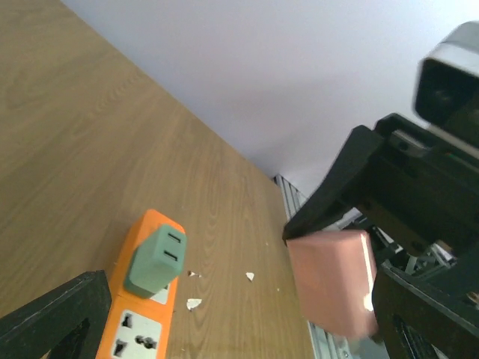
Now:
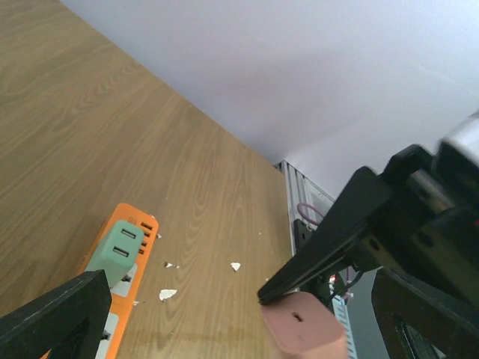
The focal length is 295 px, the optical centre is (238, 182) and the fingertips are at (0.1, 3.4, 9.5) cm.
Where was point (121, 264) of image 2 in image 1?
[175, 268]
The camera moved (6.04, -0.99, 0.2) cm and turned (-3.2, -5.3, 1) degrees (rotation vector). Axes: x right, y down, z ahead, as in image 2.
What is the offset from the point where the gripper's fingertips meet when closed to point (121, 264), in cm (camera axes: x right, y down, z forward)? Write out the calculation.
In image 1: (175, 268)
Lens distortion: small
Corrected for the turn = (175, 268) rotated by (3.2, 5.3, -1) degrees = (205, 250)
Shift in x = 205 − 121 = 84 px
Pixels from centre = 205 − 238 = -33 px
Depth = (focal length × move right − pixels from centre × move ahead) / shift = (295 × 6.04 − (-33) × 0.2) / 84 = (1781.8 − (-6.6)) / 84 = 1788.4 / 84 = 21.3 cm
Right of the camera = (x − centre x) × depth / focal length = (121 − 238) × 21.3 / 295 = -8.4 cm
Down from the camera = (y − centre y) × depth / focal length = (264 − 182) × 21.3 / 295 = 5.9 cm
Offset = (right, down, depth) − fingertips = (-8.4, 5.9, 21.3) − (0.1, 3.4, 9.5) = (-8.5, 2.5, 11.8) cm
Is that point where the fingertips would close? no
